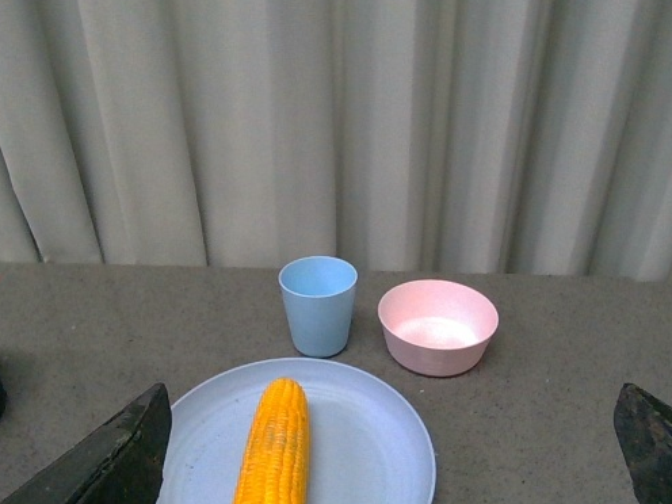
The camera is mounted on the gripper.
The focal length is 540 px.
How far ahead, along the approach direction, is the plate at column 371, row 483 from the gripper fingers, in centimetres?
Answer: 20.4
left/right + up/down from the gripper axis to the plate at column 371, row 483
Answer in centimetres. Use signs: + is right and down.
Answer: [1.7, 27.6]
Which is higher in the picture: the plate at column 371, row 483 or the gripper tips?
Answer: the gripper tips
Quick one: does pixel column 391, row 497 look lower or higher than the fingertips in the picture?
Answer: lower
